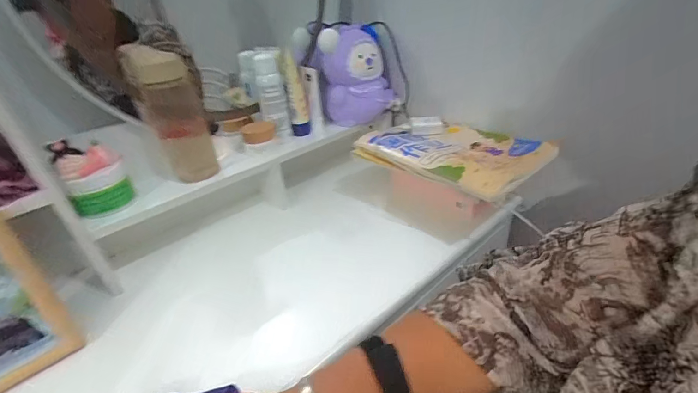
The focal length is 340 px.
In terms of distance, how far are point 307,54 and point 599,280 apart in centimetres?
60.8

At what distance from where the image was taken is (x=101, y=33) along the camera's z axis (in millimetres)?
996

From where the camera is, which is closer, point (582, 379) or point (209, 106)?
point (582, 379)

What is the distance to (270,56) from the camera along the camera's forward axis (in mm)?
528

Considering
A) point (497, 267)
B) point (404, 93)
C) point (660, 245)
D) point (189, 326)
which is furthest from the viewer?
point (404, 93)

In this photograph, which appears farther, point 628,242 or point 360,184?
point 360,184

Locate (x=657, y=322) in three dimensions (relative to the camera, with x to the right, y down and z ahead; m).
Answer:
(0.186, 0.076, 0.204)

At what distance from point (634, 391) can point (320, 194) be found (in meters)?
0.500

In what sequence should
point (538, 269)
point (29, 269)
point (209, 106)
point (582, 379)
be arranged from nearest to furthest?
point (582, 379), point (538, 269), point (29, 269), point (209, 106)

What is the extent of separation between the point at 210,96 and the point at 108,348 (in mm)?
1021

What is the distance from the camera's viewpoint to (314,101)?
25.33 inches

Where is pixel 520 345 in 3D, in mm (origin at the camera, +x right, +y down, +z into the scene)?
(144, 125, 285)

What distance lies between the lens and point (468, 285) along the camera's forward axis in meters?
0.324

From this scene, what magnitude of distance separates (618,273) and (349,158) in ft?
1.678

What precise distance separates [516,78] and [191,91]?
471 millimetres

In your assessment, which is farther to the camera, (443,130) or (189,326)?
(443,130)

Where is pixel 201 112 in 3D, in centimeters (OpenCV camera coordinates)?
(-21.8, -12.4, 50.3)

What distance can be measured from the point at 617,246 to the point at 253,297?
48.2 cm

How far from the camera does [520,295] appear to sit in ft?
0.965

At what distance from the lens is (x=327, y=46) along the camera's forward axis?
61.8 centimetres

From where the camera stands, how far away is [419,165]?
0.499 m

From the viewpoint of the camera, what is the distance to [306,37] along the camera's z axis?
2.067 feet

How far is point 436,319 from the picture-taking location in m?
0.302
